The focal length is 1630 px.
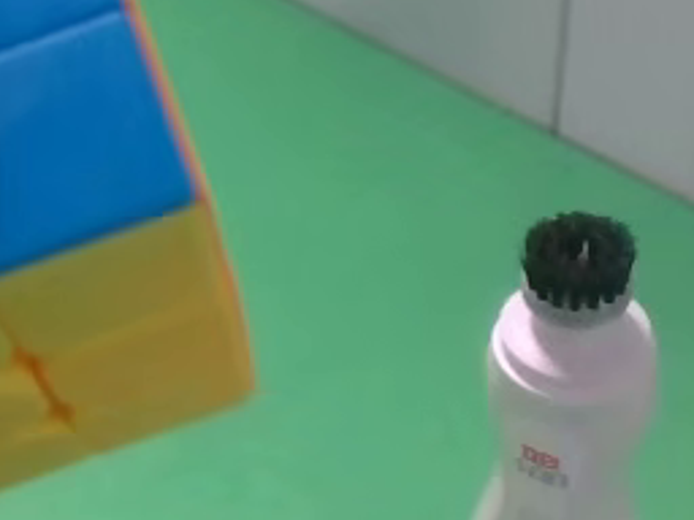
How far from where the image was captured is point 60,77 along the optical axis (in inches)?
6.59

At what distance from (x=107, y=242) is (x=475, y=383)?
0.405 meters

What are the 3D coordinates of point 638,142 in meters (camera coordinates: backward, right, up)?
(-0.643, 0.111, 0.046)

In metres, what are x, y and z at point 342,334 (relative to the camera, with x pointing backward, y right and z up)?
(-0.576, -0.001, -0.026)

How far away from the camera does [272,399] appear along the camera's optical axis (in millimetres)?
549

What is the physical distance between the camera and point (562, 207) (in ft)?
2.098

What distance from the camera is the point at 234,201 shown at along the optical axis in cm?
63.8

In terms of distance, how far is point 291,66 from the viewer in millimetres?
719

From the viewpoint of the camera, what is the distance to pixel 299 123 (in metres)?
0.684

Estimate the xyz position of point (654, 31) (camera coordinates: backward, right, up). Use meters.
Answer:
(-0.610, 0.111, 0.084)

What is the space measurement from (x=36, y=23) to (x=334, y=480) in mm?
364

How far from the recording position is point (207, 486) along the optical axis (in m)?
0.516

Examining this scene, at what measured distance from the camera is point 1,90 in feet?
0.548

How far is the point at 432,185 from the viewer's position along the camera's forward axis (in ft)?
2.129

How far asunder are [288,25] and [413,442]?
27.2 centimetres

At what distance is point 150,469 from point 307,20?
29.4cm
